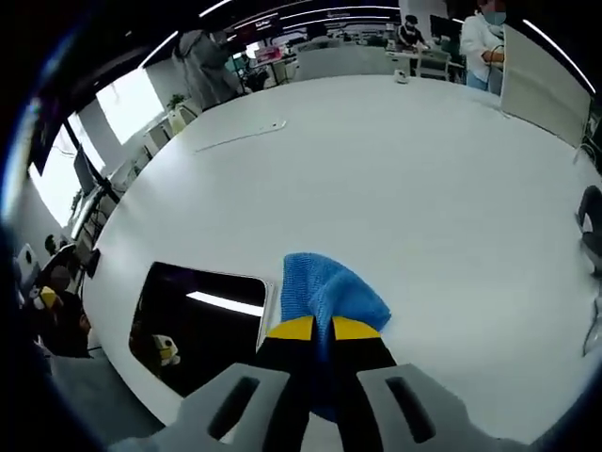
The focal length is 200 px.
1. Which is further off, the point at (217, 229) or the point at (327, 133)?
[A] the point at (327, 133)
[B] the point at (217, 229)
A
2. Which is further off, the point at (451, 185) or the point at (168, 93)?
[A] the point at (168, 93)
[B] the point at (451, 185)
A
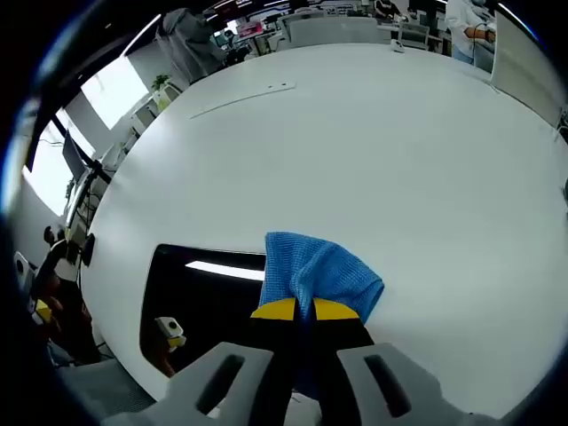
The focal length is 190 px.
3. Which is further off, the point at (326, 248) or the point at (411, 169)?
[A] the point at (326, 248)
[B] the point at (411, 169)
B
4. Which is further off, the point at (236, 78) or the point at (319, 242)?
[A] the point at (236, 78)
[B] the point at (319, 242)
A
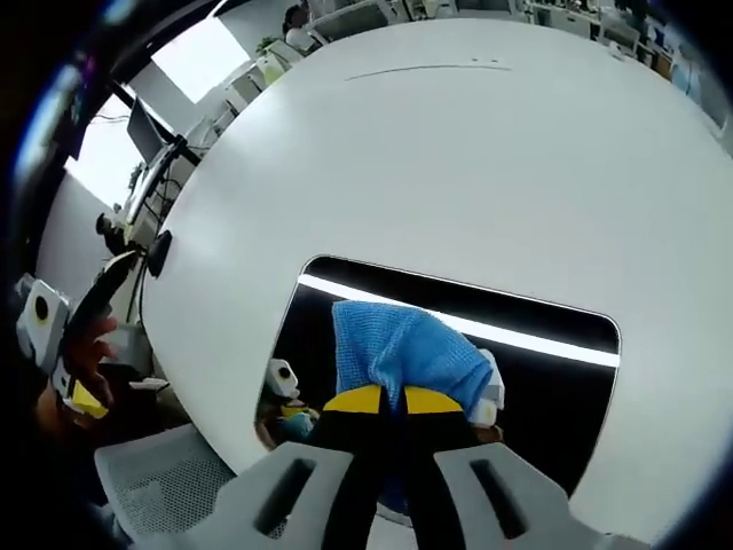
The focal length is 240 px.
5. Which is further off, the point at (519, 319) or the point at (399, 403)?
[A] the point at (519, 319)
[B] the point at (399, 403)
A
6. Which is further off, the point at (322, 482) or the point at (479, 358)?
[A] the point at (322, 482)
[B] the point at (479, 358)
B
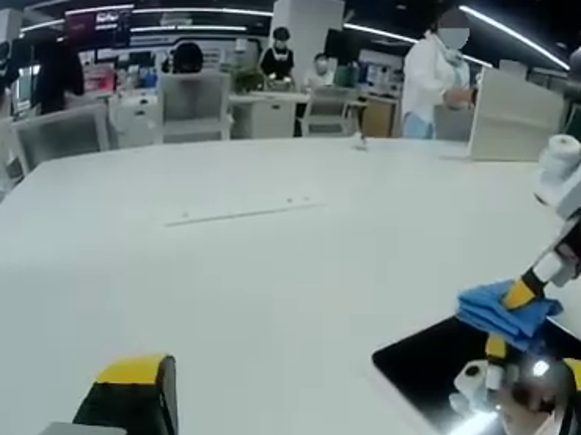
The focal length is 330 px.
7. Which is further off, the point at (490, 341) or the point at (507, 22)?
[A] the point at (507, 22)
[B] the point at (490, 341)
A
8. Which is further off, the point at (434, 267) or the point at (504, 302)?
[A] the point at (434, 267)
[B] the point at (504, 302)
A
